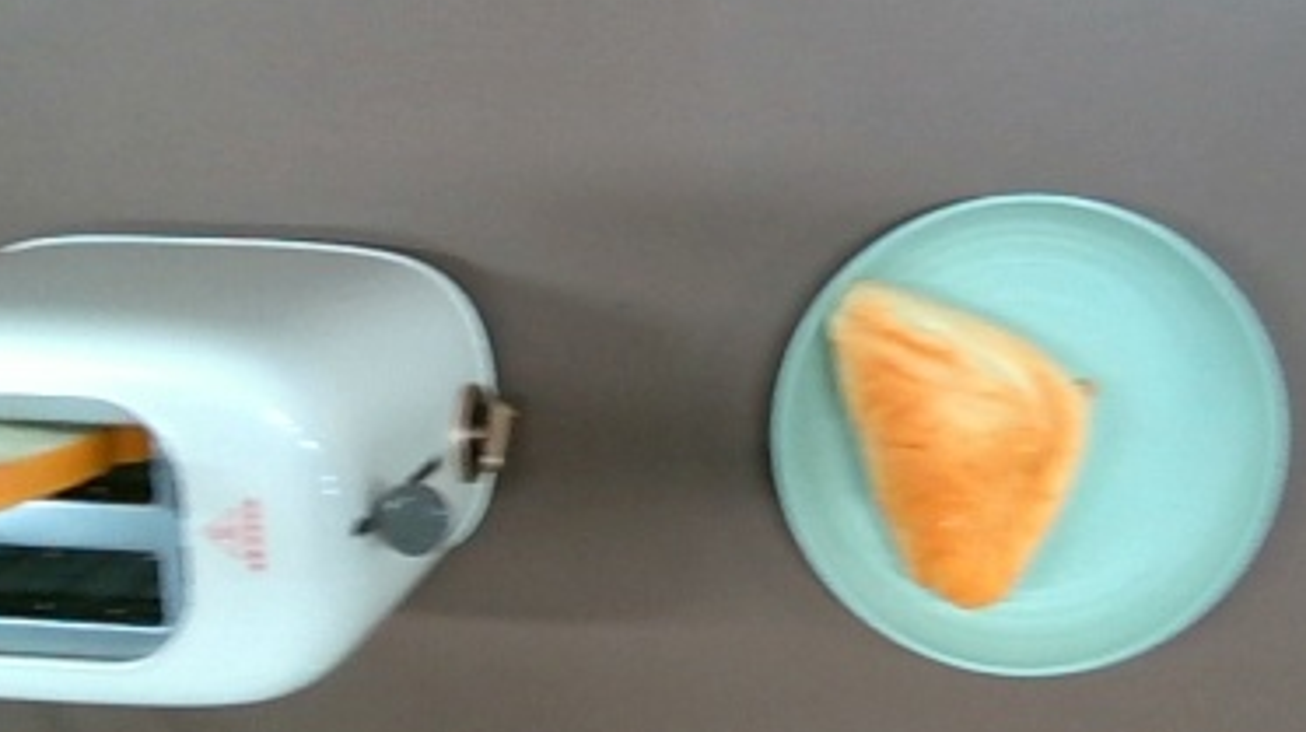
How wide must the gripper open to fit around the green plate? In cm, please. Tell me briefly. The span of the green plate from edge to edge is 20.3 centimetres.
